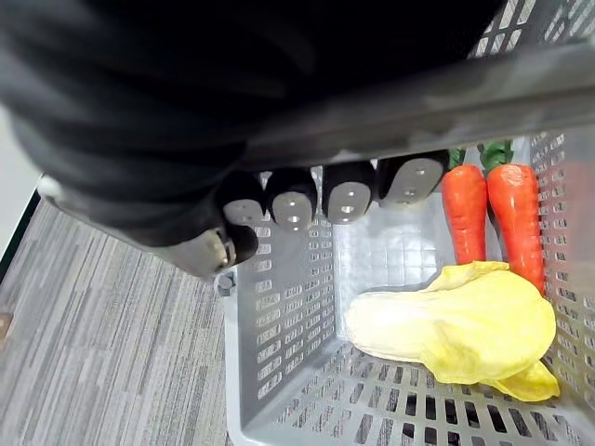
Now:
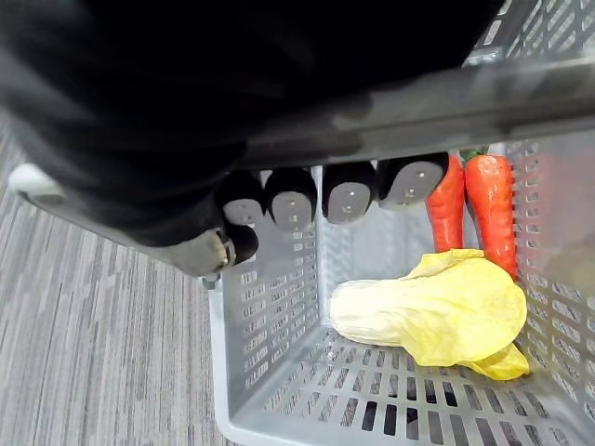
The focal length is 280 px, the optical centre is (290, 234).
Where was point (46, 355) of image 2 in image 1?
[133, 274]
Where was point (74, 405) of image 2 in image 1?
[150, 321]
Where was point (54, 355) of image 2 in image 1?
[139, 275]
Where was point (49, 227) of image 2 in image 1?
hidden
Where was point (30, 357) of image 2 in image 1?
[120, 272]
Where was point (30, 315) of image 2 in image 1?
hidden
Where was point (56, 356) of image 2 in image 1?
[141, 277]
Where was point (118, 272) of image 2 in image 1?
hidden
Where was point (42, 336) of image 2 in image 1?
[132, 258]
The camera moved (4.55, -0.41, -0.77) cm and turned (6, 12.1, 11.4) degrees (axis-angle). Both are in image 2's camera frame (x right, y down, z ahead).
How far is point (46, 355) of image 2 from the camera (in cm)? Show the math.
Same point in image 1: (133, 274)
Lens distortion: small
Corrected for the turn = (133, 274) rotated by (-6, -12.1, -11.4) degrees = (54, 357)
Shift in x = 54 - 46 = 8 px, too small to triangulate
Depth ≈ 96.9 cm
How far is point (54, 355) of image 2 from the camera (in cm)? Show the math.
Same point in image 1: (139, 275)
Lens distortion: small
Corrected for the turn = (139, 275) rotated by (-6, -12.1, -11.4) degrees = (63, 356)
Shift in x = 63 - 54 = 9 px, too small to triangulate
Depth ≈ 95.5 cm
